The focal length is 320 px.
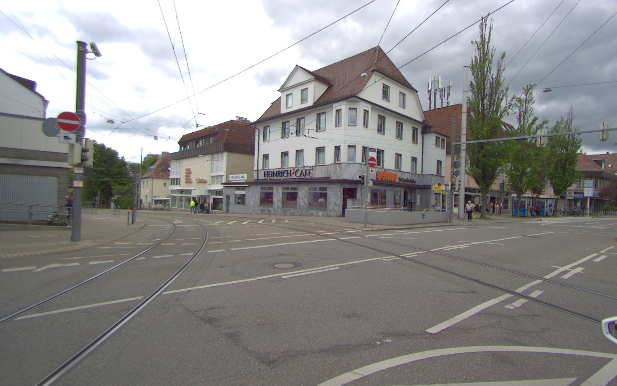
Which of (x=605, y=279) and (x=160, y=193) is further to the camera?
(x=160, y=193)

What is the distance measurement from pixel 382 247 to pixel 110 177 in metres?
86.8

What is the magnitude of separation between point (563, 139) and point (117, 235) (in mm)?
50198

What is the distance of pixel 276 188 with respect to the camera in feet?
107

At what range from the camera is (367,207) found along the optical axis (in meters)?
19.9

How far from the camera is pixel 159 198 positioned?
61.0 m

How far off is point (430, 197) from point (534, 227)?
16.5 metres

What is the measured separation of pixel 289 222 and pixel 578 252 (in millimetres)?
13215

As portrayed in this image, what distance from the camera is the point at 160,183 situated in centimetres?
6516

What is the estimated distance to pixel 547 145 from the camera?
1673 inches

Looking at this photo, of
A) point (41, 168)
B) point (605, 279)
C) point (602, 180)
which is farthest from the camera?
point (602, 180)

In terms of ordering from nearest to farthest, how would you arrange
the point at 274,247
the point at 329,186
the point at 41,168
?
the point at 274,247, the point at 41,168, the point at 329,186

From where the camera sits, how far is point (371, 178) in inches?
1080

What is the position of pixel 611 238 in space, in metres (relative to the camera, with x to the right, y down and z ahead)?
(11.84, 1.63, 12.46)

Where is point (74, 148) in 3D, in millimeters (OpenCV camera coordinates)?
(-7225, -1378, 9686)

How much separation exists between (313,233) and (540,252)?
23.6 ft

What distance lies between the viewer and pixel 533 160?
34398 mm

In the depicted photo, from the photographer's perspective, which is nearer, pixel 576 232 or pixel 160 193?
pixel 576 232

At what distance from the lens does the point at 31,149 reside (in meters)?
16.1

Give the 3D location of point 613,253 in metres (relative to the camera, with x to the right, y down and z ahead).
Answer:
(8.34, 1.55, 8.72)

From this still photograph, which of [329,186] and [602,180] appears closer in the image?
[329,186]

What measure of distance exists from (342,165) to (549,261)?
62.7ft

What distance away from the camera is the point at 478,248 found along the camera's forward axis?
30.2ft
